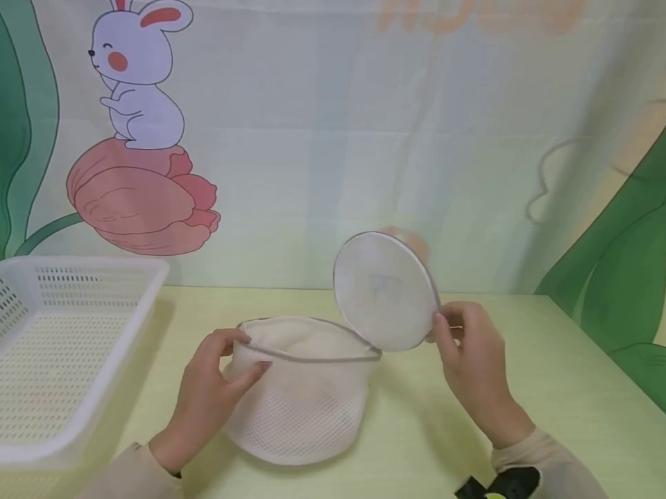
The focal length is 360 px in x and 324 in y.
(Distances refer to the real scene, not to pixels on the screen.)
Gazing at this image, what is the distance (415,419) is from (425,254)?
32.5 centimetres

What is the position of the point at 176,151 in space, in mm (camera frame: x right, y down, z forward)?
(-237, -165, 526)

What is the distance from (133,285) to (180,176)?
0.227 metres

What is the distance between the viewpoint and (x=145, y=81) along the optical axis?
1.523 ft

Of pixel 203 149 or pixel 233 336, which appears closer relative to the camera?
pixel 233 336

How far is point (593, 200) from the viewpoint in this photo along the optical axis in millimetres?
628

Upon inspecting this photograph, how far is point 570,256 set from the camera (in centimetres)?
70.1

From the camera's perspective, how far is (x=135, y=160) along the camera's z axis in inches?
20.77

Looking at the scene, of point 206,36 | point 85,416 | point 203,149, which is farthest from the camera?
point 203,149

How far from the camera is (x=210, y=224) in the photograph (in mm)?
603

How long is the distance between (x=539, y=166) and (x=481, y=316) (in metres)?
0.367

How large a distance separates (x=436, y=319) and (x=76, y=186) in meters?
0.569

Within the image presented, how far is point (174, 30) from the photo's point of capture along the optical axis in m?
0.438

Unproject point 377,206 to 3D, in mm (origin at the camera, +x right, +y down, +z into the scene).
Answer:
(76, -81, 624)

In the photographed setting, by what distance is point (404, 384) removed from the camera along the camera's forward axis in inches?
20.53

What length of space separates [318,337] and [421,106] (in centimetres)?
40.0

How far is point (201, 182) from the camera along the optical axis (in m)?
0.559

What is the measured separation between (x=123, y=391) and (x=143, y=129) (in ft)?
1.338

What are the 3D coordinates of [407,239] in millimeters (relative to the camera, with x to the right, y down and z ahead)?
(134, -21, 662)

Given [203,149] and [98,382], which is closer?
[98,382]

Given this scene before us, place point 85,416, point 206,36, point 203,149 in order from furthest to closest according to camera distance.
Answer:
point 203,149 > point 206,36 > point 85,416

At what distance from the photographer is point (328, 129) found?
539 millimetres
